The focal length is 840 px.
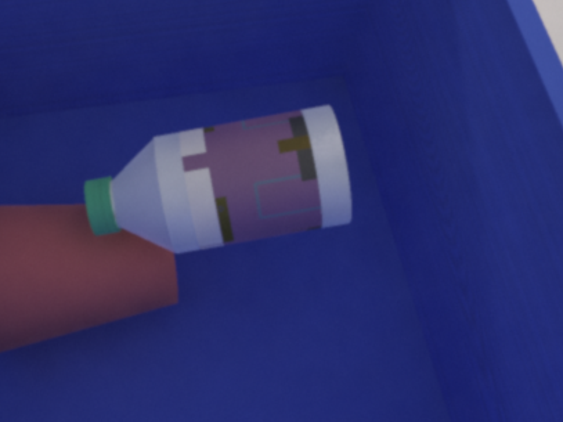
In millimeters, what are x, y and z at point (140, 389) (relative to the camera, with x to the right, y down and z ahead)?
(-84, 107, 498)

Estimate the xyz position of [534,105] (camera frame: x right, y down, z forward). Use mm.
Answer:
(107, -45, 372)

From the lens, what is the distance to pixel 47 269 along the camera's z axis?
0.44m

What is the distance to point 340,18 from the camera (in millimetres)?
557

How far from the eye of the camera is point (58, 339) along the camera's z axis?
50.4cm

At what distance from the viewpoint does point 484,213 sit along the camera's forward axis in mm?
432

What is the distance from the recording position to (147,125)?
0.58 meters

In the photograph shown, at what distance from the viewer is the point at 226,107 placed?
595 mm

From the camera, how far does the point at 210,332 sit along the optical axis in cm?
52.0

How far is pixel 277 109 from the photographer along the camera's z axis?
0.60 m

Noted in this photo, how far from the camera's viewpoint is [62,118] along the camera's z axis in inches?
22.59
